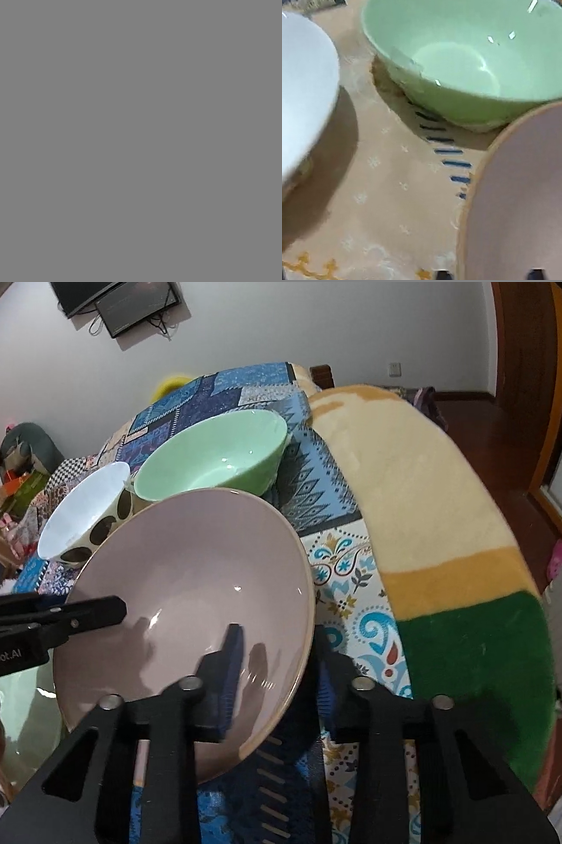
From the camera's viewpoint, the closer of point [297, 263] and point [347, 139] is point [297, 263].
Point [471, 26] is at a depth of 9.2 inches.
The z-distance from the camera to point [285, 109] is 6.8 inches.
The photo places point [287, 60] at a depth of 6.9 inches.
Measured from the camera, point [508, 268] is 4.6 inches away.
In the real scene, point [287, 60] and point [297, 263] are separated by 4.4 inches, point to point.
